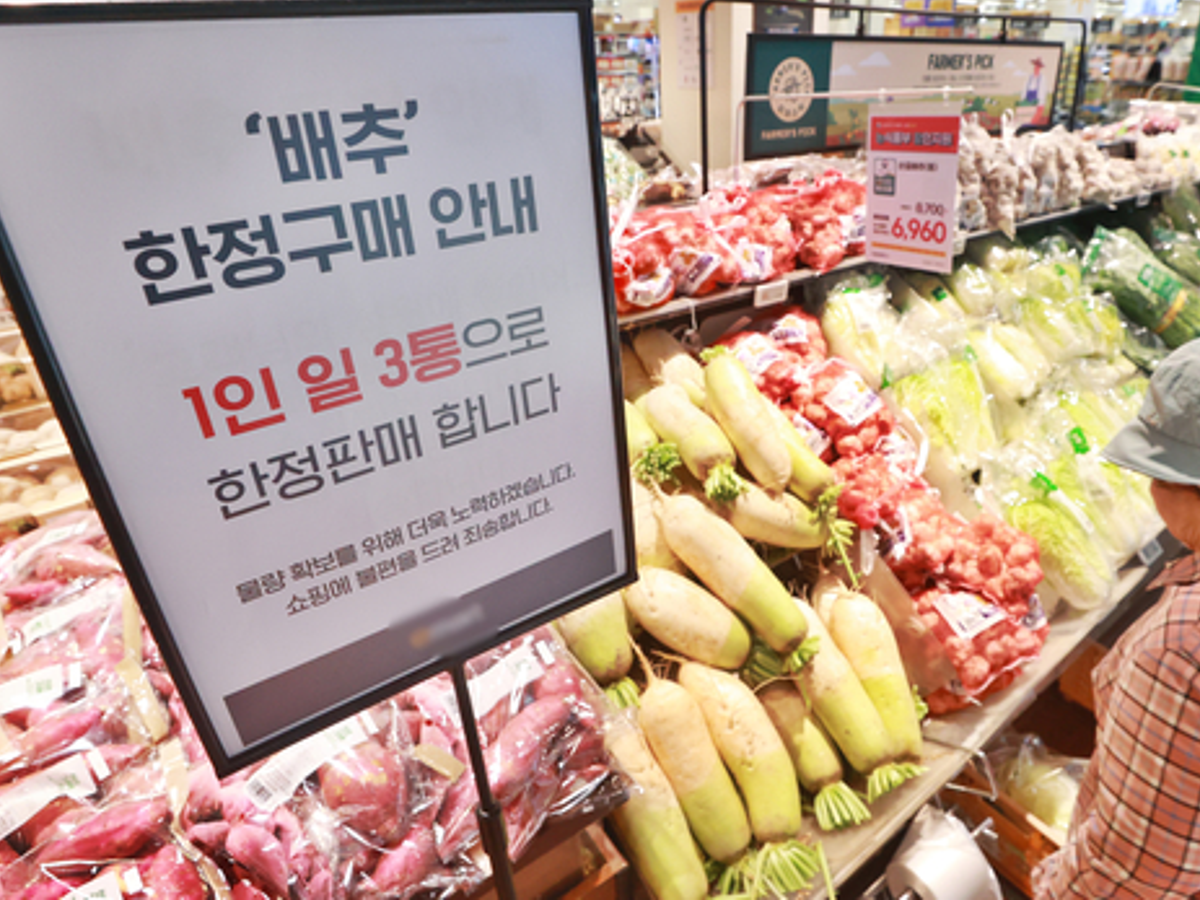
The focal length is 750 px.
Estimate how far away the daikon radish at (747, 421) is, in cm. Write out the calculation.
Edges: (704, 352), (787, 486)
Real size ≈ 38.3 cm
Apparent size = √((787 − 704)² + (486 − 352)²) = 158 px
Distance = focal length × real size ÷ apparent size = 750 × 38.3 ÷ 158 = 181.8 cm
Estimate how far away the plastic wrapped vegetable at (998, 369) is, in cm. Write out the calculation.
Edges: (969, 332), (1031, 395)
Real size ≈ 32.8 cm
Apparent size = √((1031 − 969)² + (395 − 332)²) = 88 px
Distance = focal length × real size ÷ apparent size = 750 × 32.8 ÷ 88 = 279.5 cm
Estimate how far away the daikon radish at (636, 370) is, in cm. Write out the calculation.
Edges: (620, 343), (647, 391)
Real size ≈ 15.7 cm
Apparent size = √((647 − 620)² + (391 − 343)²) = 55 px
Distance = focal length × real size ÷ apparent size = 750 × 15.7 ÷ 55 = 214.1 cm
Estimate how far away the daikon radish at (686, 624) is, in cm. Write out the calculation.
Edges: (633, 583), (747, 658)
Real size ≈ 29.7 cm
Apparent size = √((747 − 633)² + (658 − 583)²) = 136 px
Distance = focal length × real size ÷ apparent size = 750 × 29.7 ÷ 136 = 163.8 cm
